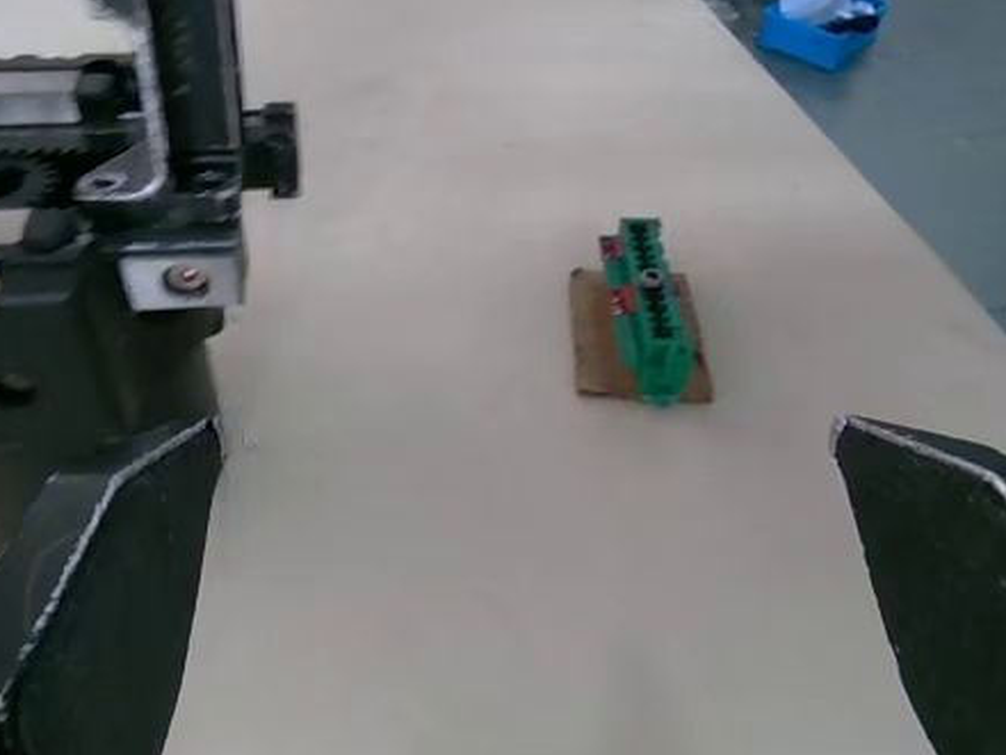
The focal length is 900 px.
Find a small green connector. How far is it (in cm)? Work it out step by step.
Location: (651, 329)
Opposite edges: (614, 320), (678, 304)
Span in pixels = sqrt((678 - 614)^2 + (320 - 304)^2) = 66 px
Actual span: about 1.4 cm
Depth = focal length * actual span / span in pixels = 900 * 1.4 / 66 = 19.1 cm
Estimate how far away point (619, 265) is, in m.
0.201
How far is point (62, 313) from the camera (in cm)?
10.9
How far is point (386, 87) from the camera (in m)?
0.278
